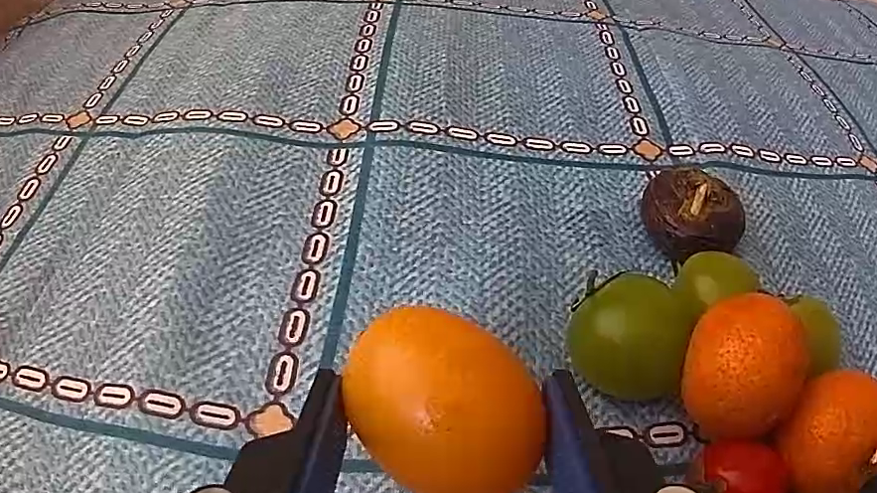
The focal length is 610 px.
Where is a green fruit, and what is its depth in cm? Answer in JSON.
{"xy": [631, 330], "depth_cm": 15.2}
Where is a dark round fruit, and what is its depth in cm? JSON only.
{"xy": [691, 214], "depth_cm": 19.3}
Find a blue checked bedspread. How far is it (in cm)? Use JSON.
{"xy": [233, 151], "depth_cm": 22.7}
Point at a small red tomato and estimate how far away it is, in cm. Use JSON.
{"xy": [746, 474], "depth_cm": 12.8}
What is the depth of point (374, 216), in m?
0.208
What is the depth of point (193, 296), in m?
0.177
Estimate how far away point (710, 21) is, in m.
0.354
